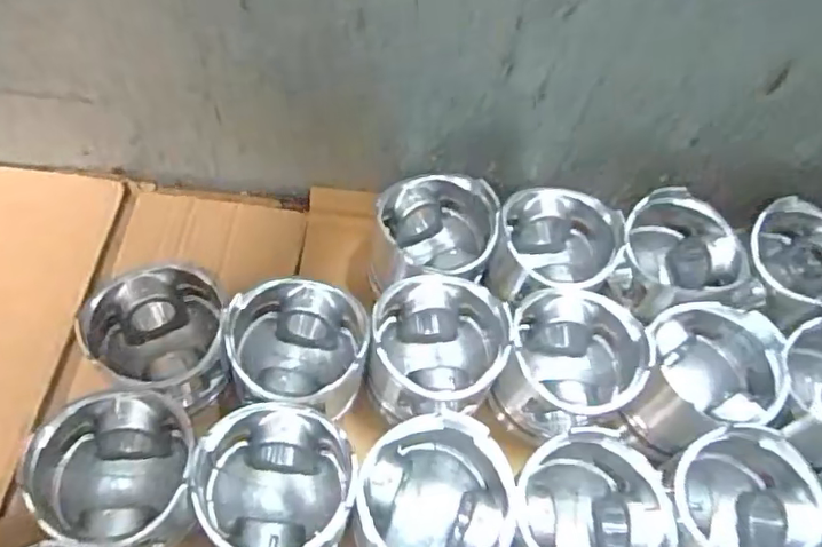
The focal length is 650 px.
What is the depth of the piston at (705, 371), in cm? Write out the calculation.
Edges: (623, 410), (782, 409)
Physical span: about 11.0 cm
Span in the image = sqrt((782 - 623)^2 + (410 - 409)^2) = 159 px
Distance = focal length * physical span / span in the image = 650 * 11.0 / 159 = 45.0 cm
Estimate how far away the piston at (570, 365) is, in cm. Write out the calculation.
Edges: (499, 375), (649, 375)
Physical span: about 10.5 cm
Span in the image = 649 - 499 = 150 px
Distance = focal length * physical span / span in the image = 650 * 10.5 / 150 = 45.5 cm
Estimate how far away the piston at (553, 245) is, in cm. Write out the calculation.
Edges: (496, 245), (622, 245)
Physical span: about 9.7 cm
Span in the image = 622 - 496 = 126 px
Distance = focal length * physical span / span in the image = 650 * 9.7 / 126 = 50.0 cm
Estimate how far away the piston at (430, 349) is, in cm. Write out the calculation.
Edges: (438, 275), (438, 412)
Physical span: about 9.5 cm
Span in the image = 412 - 275 = 137 px
Distance = focal length * physical span / span in the image = 650 * 9.5 / 137 = 45.1 cm
